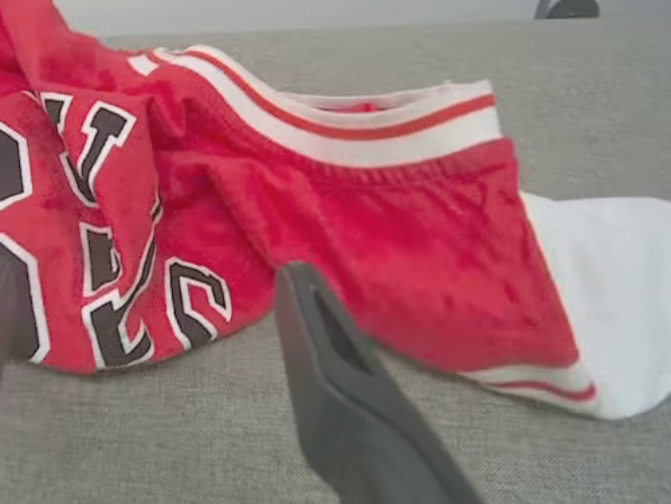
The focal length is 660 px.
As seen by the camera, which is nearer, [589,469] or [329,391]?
[329,391]

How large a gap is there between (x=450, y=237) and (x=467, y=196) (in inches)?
0.50

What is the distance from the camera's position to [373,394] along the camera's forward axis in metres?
0.086

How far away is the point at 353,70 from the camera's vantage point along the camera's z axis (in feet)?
1.156

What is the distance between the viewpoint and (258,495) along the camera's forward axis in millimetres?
199

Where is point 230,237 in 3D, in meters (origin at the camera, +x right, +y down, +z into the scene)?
(-0.035, -0.004, 0.226)

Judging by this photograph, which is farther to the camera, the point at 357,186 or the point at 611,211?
the point at 611,211

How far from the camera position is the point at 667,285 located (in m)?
0.253

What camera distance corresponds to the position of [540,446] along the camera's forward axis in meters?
0.220

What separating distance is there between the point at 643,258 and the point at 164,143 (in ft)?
0.529

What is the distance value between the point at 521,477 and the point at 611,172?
144mm

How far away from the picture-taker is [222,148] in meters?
0.216

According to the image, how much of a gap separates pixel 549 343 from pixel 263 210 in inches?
3.38

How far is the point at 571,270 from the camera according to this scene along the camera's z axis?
0.249 meters

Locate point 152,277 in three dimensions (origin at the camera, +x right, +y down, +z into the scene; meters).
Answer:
(-0.057, 0.009, 0.208)

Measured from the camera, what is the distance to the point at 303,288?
0.338 ft

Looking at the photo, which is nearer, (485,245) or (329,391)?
(329,391)
